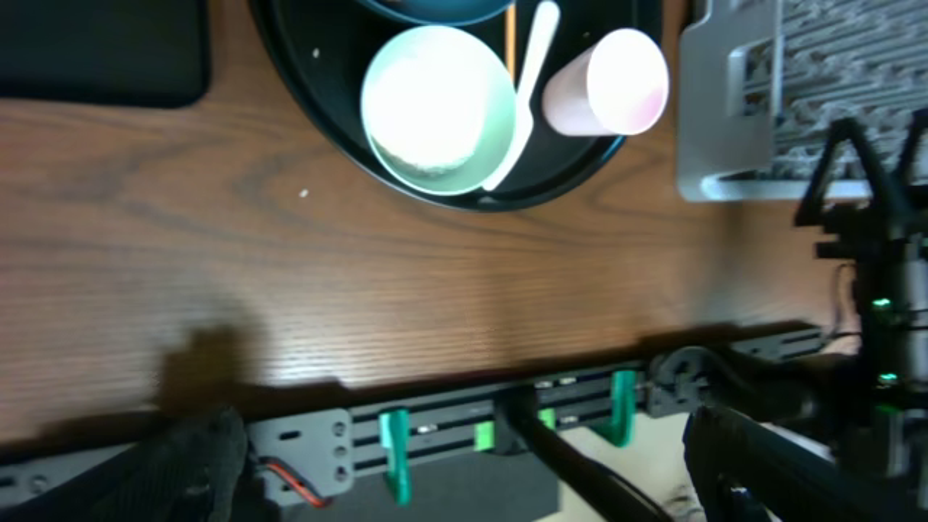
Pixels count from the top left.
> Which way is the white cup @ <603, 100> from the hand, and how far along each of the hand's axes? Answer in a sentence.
Move the gripper 10.7 centimeters right, 2.3 centimeters up and 31.8 centimeters forward.
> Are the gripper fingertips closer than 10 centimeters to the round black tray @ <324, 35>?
Nope.
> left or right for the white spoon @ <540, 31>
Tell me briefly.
Looks like right.
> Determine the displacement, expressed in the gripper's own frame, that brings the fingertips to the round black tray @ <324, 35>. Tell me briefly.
You'd move 10.6 centimeters left, 7.0 centimeters up and 31.2 centimeters forward.
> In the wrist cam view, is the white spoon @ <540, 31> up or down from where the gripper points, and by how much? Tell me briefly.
Offset is 7.3 centimeters up.
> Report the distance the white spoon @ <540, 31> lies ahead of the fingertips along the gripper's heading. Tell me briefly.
Around 38.4 centimeters to go.
